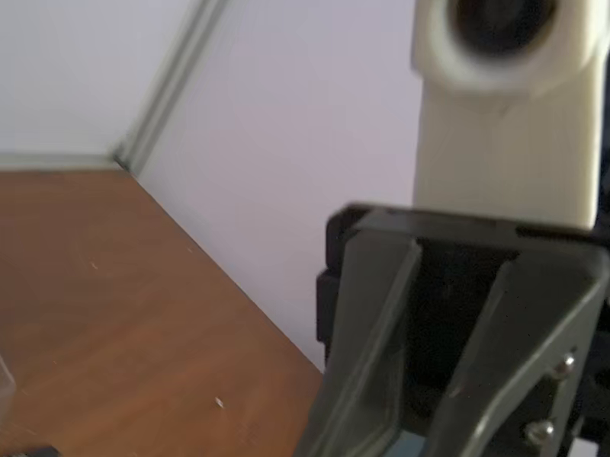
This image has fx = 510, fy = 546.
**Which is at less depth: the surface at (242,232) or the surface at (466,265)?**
the surface at (466,265)

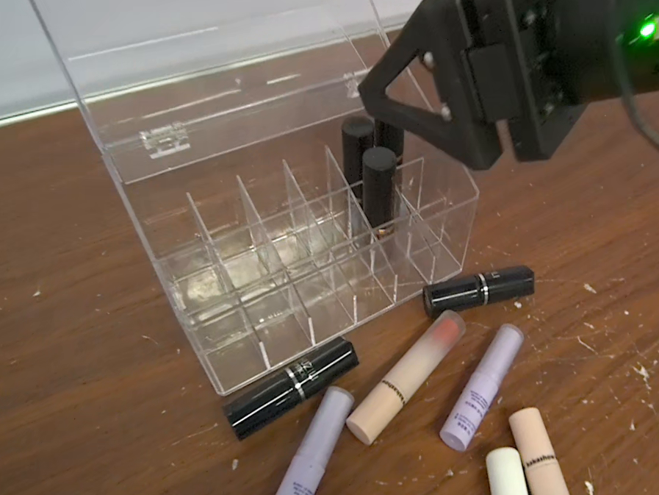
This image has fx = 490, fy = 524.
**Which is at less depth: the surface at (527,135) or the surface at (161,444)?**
the surface at (527,135)

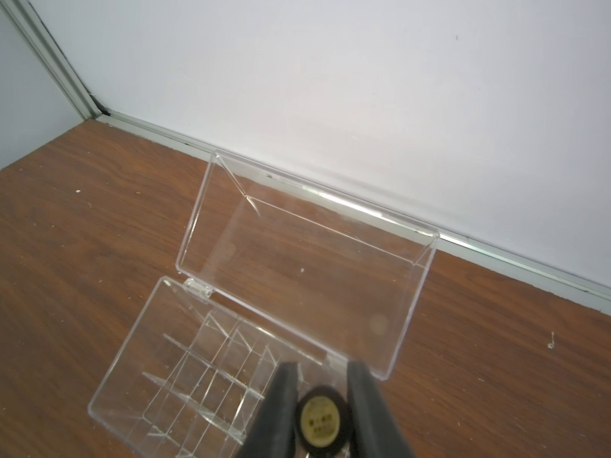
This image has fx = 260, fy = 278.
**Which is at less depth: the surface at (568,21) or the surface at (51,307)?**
the surface at (568,21)

